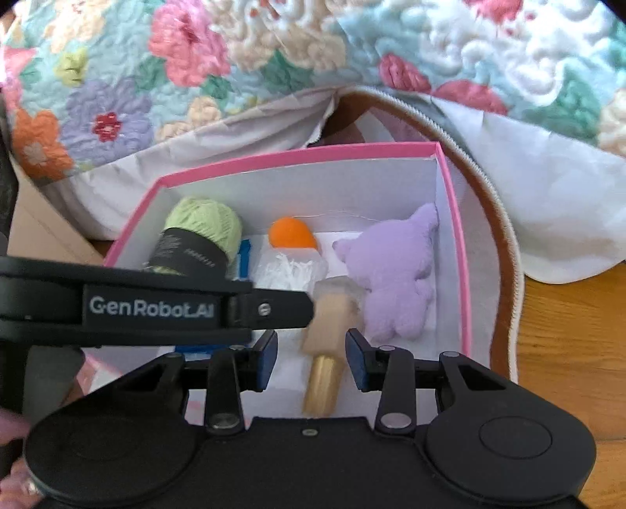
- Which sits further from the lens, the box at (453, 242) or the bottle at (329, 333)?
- the bottle
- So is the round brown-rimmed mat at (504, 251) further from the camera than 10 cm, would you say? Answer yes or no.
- yes
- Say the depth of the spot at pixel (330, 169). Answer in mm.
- 229 mm
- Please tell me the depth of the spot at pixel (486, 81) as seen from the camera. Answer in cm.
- 13 cm
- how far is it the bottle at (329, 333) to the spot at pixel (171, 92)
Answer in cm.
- 33 cm
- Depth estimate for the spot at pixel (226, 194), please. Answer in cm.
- 27 cm
